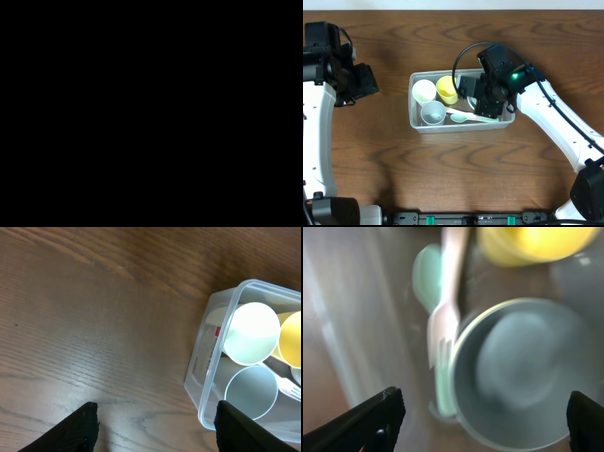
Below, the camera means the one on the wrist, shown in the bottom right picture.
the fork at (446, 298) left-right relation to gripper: left
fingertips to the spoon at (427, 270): 15.4 centimeters
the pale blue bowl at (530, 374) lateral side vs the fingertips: right
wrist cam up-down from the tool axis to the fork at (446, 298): up 0.7 centimeters
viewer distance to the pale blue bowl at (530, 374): 20.9 centimeters
